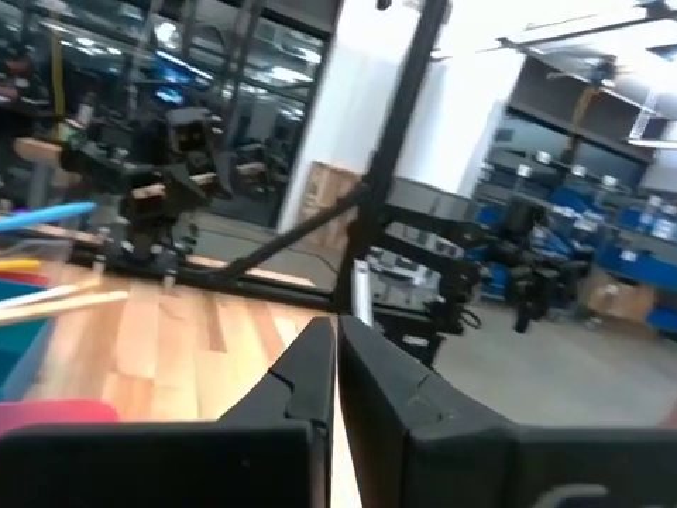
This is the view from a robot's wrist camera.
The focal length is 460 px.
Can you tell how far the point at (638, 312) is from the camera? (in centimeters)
Maybe 535.0 cm.

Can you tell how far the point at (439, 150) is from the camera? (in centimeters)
Maybe 469.8 cm.

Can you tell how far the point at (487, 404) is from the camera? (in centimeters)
Maybe 276.7 cm.

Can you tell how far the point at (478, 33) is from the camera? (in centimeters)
Maybe 399.9 cm.

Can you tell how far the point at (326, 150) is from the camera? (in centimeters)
Maybe 493.1 cm.

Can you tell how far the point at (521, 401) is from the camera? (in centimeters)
Maybe 293.1 cm.

